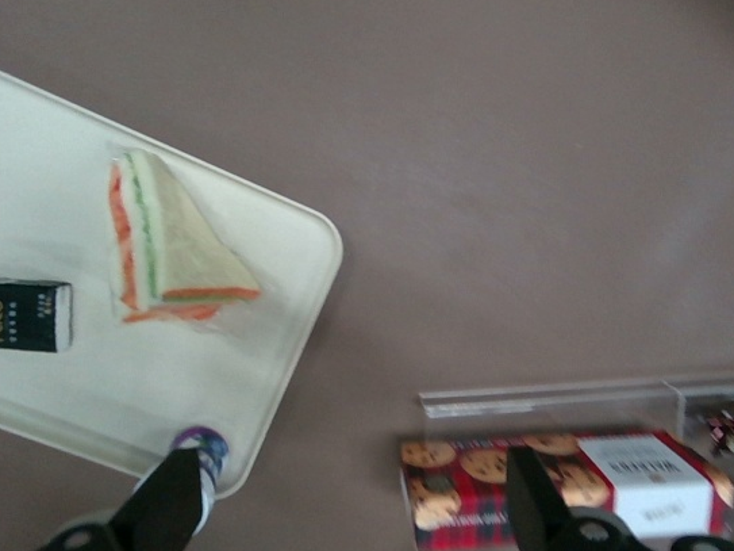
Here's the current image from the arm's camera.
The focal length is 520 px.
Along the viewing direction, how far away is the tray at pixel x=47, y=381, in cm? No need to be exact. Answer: Somewhere near 45 cm.
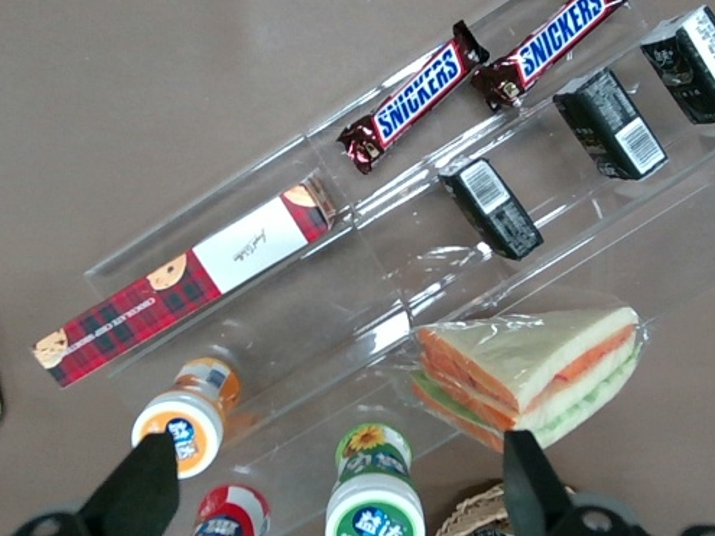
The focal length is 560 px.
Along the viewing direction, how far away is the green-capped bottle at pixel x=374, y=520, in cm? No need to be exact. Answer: Somewhere near 31 cm.
